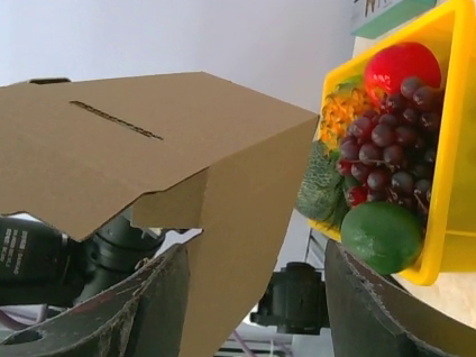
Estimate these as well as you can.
Prompt: Is the green fruit @ (382,234) offset to the left relative to the end effector? (yes/no)
Response: no

Prompt: What 3D move in camera directions (left/right, up/down, forward/back) takes the yellow tray @ (468,43) to the position of the green fruit @ (382,234)?
Response: 6.7 cm to the left / 15.7 cm down / 1.6 cm forward

